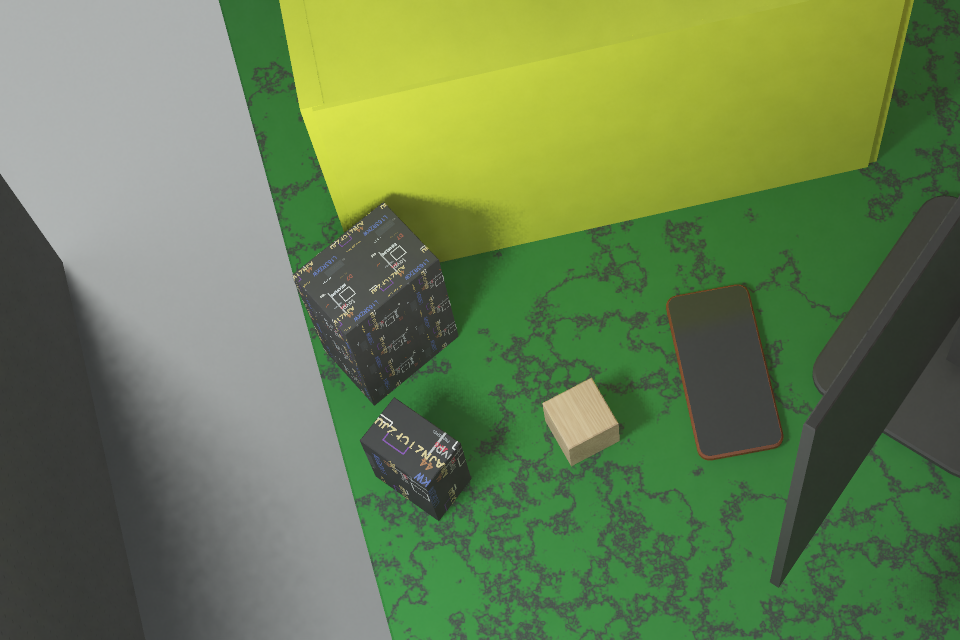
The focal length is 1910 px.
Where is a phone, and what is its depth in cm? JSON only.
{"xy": [724, 372], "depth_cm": 162.8}
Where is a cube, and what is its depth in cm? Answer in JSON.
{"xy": [581, 421], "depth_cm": 158.2}
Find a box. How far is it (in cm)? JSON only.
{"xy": [378, 302], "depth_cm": 150.6}
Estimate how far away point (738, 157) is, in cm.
162.8
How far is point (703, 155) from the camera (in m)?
1.61
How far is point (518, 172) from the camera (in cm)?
157.1
